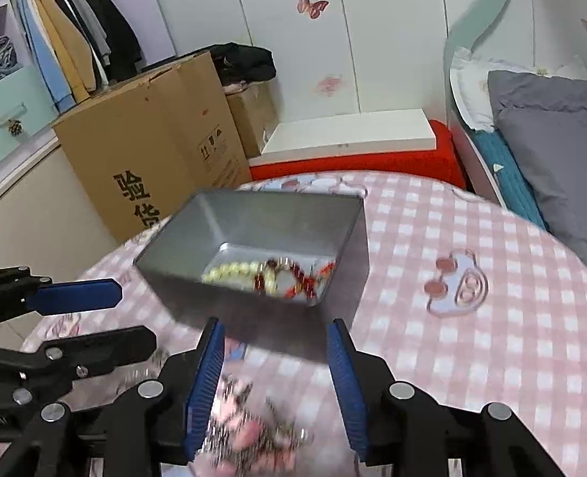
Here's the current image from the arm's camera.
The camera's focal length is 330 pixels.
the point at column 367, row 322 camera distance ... 8.7 inches.
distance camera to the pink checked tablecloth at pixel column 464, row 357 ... 7.2 inches.
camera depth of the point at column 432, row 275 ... 9.4 inches.
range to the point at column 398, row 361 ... 7.6 inches.
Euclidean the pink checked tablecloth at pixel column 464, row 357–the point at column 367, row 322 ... 2.8 inches.
